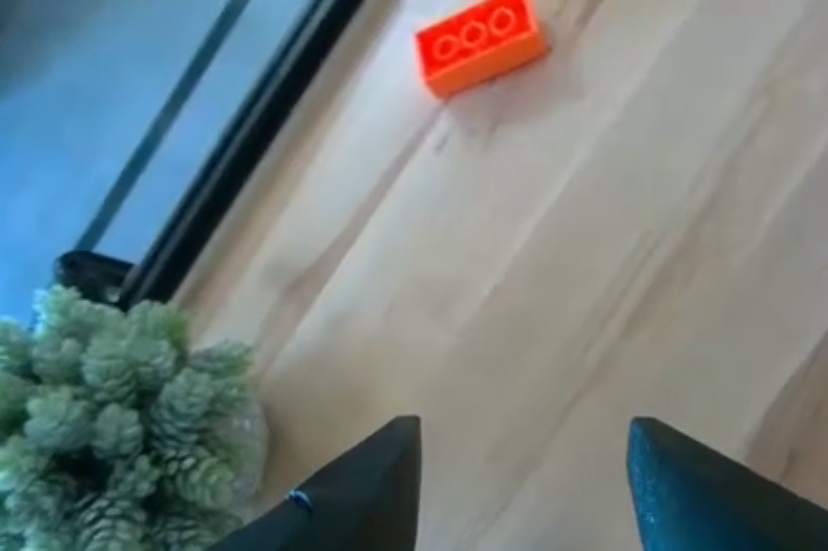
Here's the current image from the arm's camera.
1. Find the gripper displacement, left-right and up-down in the camera view, that aligns it with the green spiky plant ball.
A. 15.9 centimeters to the right and 6.8 centimeters up B. 15.9 centimeters to the right and 6.8 centimeters down C. 15.9 centimeters to the left and 6.8 centimeters up D. 15.9 centimeters to the left and 6.8 centimeters down
D.
2. Q: in the gripper frame, how should the end effector translate to align with the block seen at column 488, row 39?
A. 0.6 centimeters to the left and 9.2 centimeters up B. 0.6 centimeters to the left and 9.2 centimeters down
A.
3. depth from camera for the green spiky plant ball
A. 24.3 centimeters B. 35.5 centimeters
A.
